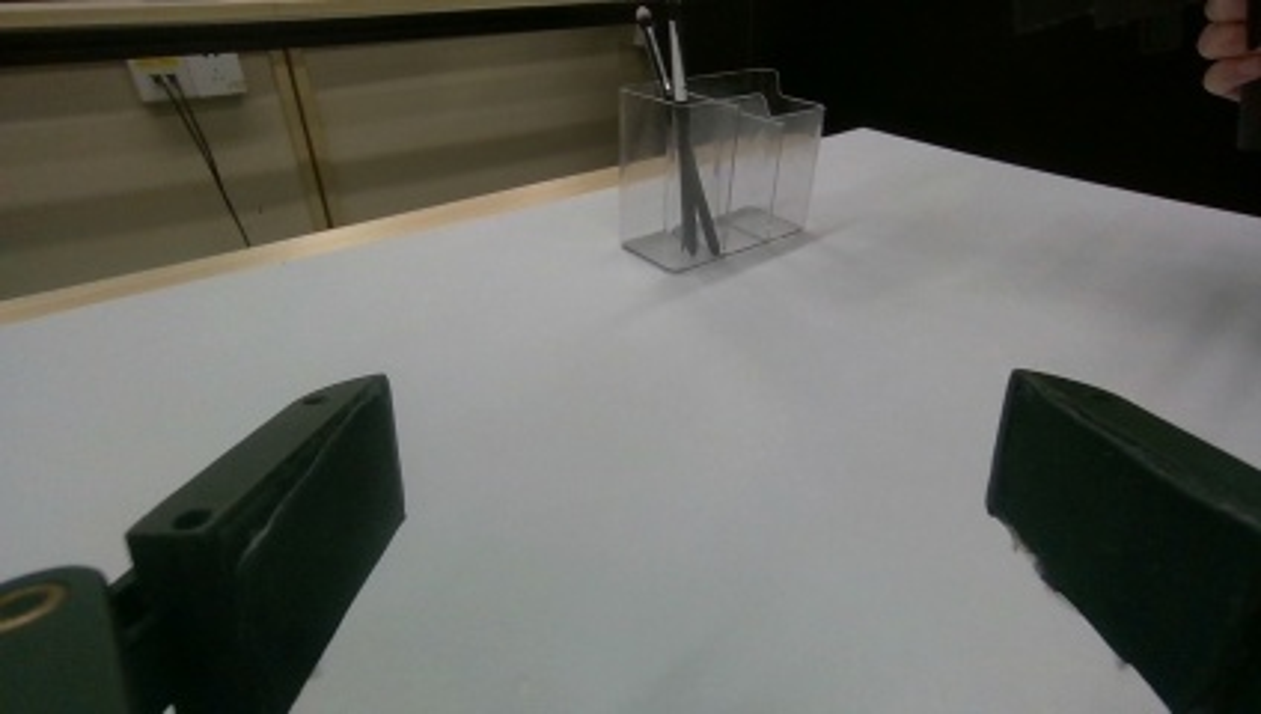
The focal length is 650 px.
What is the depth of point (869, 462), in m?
0.258
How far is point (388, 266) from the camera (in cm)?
40.3
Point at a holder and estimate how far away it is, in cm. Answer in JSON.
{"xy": [736, 171], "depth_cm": 38.8}
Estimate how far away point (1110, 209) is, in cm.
50.4
